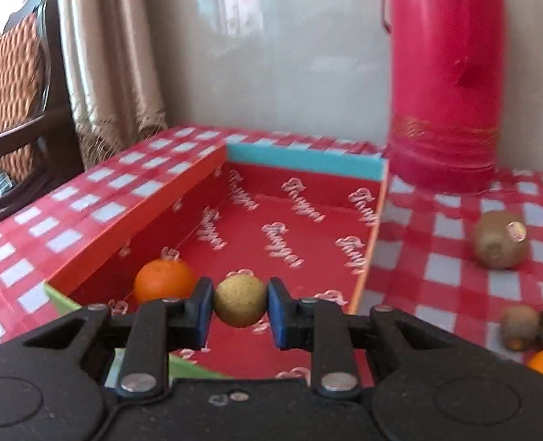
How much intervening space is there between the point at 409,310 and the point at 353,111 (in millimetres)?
368

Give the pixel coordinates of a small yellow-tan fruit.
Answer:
(239, 300)

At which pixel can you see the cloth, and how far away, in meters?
[450,288], 0.230 meters

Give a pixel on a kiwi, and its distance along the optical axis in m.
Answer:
[500, 240], 0.221 m

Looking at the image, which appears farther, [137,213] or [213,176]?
[213,176]

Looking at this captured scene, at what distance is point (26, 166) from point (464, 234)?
0.910m

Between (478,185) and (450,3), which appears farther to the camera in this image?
(478,185)

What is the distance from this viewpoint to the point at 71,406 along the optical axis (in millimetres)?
44

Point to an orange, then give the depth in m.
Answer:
(164,280), 0.203 m

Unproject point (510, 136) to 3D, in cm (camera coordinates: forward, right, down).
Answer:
(39.4, 35.2, -11.5)

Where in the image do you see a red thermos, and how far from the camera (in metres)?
[443, 46], 0.270 metres

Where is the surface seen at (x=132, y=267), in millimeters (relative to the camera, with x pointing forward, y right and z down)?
(237, -103, 36)

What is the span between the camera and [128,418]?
0.151ft

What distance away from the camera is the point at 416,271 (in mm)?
250

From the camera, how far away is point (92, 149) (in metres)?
0.622

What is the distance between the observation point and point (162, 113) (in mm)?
642

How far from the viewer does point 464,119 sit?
300 mm

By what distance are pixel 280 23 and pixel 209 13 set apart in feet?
0.473

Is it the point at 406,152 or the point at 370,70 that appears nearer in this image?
the point at 406,152

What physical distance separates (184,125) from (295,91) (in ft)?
0.726

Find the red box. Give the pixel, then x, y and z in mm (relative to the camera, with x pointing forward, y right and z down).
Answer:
(294, 233), at (299, 21, 11)

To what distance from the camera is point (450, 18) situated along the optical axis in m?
0.249

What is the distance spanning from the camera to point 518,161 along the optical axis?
403 millimetres
